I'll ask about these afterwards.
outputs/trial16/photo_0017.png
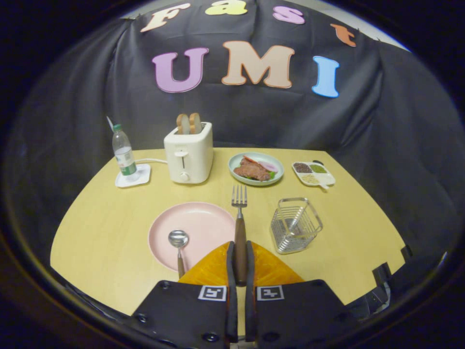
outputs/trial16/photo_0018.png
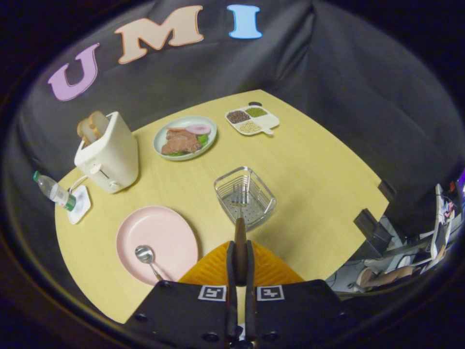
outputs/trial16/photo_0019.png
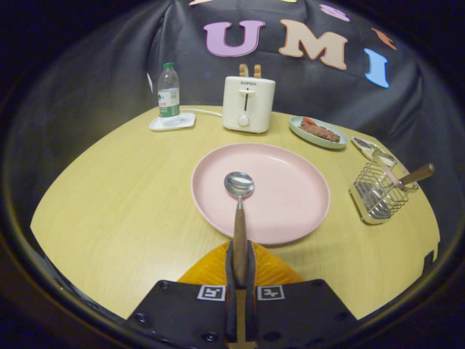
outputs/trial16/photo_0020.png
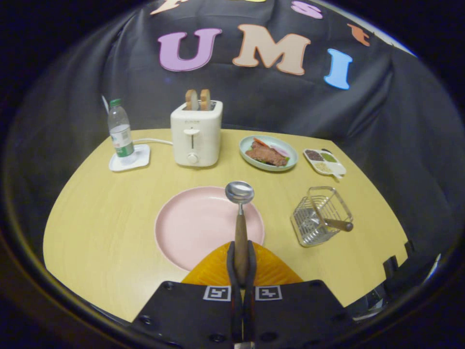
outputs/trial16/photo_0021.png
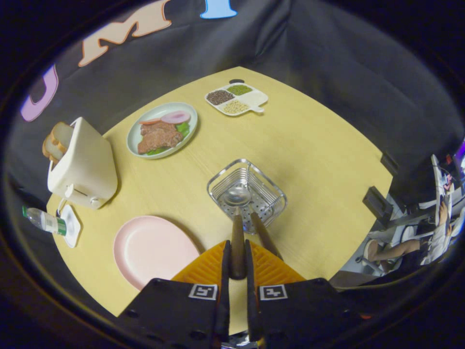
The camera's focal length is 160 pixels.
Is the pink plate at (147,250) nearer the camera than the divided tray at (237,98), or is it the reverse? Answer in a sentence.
The pink plate is nearer the lens.

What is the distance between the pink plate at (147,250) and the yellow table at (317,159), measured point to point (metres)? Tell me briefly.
roughly 0.449 m

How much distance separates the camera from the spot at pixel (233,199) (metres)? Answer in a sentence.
I'd estimate 0.277 m.

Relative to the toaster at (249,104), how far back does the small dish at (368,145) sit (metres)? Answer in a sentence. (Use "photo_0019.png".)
That's about 0.092 m.

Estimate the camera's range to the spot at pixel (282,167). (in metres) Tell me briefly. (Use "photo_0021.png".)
Maybe 0.342 m.

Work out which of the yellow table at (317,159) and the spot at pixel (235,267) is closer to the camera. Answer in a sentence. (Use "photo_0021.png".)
The spot at pixel (235,267) is the nearer one.

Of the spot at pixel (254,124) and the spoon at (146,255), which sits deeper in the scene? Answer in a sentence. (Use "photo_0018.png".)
The more distant is the spot at pixel (254,124).

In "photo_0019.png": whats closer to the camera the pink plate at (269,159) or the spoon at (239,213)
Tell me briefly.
The spoon, by the look of it.

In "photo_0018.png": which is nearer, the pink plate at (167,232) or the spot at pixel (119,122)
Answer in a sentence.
It looks like the pink plate at (167,232) is nearer.

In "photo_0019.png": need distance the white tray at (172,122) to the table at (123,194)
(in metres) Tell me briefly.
Just about 0.293 m.

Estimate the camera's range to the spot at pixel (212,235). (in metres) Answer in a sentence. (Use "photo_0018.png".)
That's 0.308 m.

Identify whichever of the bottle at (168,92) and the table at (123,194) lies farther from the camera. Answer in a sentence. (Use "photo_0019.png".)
My answer is the bottle.

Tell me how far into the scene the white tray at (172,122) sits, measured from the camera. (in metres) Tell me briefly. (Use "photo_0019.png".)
About 0.424 m.

